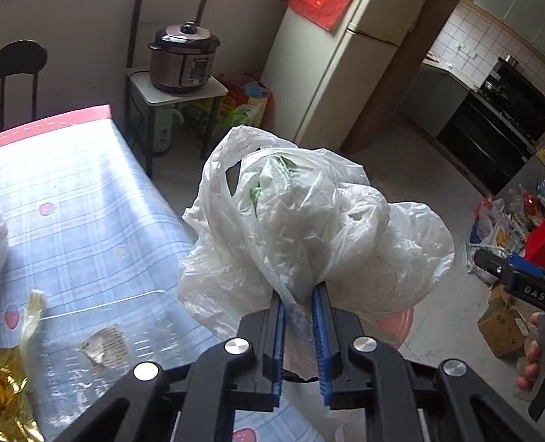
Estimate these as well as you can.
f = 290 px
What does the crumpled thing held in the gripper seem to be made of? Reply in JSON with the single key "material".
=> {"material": "plastic"}
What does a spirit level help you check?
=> Whether a surface is level or plumb
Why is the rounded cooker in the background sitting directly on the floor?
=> The cooker isn't on the floor; it's on a small table or stool.
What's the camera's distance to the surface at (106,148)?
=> 0.41 m
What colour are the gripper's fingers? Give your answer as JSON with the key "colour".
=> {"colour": "black"}
